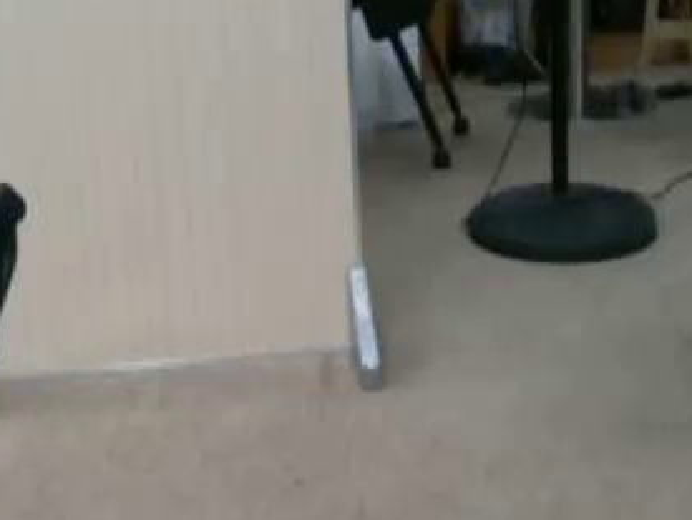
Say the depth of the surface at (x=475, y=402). Roughly 1.15 metres.
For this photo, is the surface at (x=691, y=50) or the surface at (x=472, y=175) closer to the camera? The nearer one is the surface at (x=472, y=175).
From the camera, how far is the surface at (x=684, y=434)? Roughly 1.05 metres from the viewpoint.
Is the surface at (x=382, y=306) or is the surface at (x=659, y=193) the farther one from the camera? The surface at (x=659, y=193) is farther.
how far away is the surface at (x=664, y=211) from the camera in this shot 1.81 metres.
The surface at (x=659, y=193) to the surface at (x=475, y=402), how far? Best guess: 0.95 metres.
